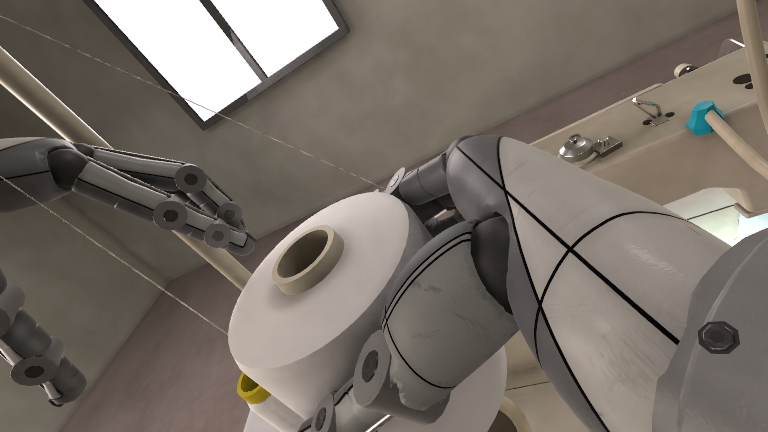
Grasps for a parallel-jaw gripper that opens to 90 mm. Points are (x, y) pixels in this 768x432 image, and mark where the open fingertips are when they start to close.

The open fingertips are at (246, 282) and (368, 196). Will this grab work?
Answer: No

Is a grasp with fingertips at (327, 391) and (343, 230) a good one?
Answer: No

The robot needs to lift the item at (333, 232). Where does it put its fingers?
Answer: [[262, 308], [356, 219]]

